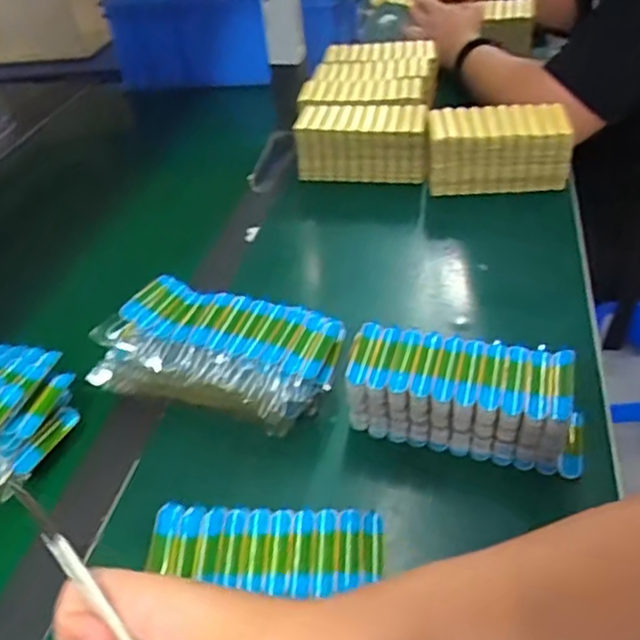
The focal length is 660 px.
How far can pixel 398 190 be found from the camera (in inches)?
32.46

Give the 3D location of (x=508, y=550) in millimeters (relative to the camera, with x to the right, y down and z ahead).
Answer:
(93, 113, 328)

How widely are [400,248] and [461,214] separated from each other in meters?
0.089

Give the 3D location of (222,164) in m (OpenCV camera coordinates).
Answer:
(-0.214, -0.342, 1.451)

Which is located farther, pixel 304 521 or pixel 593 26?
pixel 593 26

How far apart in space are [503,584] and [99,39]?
4.272 feet

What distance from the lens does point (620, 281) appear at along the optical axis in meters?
1.122

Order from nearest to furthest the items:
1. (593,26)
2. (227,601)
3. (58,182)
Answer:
(227,601) < (593,26) < (58,182)

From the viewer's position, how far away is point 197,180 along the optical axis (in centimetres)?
151.7

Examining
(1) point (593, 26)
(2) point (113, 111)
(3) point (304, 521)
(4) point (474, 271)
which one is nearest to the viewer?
(3) point (304, 521)

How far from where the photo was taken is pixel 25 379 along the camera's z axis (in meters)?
0.480

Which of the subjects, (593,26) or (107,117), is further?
(107,117)

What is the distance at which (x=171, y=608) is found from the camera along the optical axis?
0.272 meters

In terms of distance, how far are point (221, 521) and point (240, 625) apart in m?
0.193

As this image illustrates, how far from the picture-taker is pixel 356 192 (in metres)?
0.833

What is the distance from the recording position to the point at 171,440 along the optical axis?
20.22 inches

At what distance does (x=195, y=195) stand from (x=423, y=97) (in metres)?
0.835

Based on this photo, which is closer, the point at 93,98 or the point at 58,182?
the point at 93,98

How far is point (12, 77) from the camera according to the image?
1.301 metres

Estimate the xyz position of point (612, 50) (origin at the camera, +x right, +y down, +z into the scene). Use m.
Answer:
(0.375, -0.346, 0.851)

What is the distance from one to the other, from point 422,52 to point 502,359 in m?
0.597

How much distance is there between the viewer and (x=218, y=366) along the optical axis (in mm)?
490

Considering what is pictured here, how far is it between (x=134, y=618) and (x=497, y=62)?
857 mm
